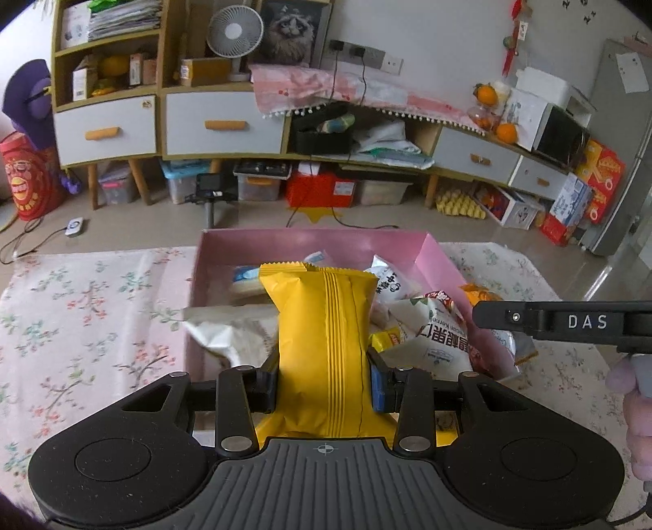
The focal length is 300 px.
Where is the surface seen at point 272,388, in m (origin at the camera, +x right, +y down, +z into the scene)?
(-0.019, 0.038, 0.103)

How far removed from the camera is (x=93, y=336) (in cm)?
20.8

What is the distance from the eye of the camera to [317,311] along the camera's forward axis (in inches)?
5.07

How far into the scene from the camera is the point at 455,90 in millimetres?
1065

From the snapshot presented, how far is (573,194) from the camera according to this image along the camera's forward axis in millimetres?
1173

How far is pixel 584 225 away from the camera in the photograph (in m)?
1.32

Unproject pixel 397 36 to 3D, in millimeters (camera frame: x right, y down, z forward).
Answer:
(275, -950, 876)

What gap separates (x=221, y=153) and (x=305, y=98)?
0.30 meters

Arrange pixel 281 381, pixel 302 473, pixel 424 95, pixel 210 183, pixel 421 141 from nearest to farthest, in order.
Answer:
1. pixel 302 473
2. pixel 281 381
3. pixel 210 183
4. pixel 424 95
5. pixel 421 141

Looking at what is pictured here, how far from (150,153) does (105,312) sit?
0.74m

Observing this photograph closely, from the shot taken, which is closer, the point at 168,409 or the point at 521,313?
the point at 168,409

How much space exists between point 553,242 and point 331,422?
1.79 meters

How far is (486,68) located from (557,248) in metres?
1.02

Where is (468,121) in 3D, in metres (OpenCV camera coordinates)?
(0.535, -0.601, 0.946)

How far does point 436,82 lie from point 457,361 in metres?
1.30

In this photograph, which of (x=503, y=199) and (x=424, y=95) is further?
(x=503, y=199)

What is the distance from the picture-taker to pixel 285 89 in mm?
737

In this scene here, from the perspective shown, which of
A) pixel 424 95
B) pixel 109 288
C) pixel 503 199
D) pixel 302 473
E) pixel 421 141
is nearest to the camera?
pixel 302 473

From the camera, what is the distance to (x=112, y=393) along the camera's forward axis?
180mm

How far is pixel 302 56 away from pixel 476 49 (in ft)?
2.58

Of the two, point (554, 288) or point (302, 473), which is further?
point (554, 288)

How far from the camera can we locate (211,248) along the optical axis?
27.3 centimetres

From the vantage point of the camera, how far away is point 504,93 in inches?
40.69
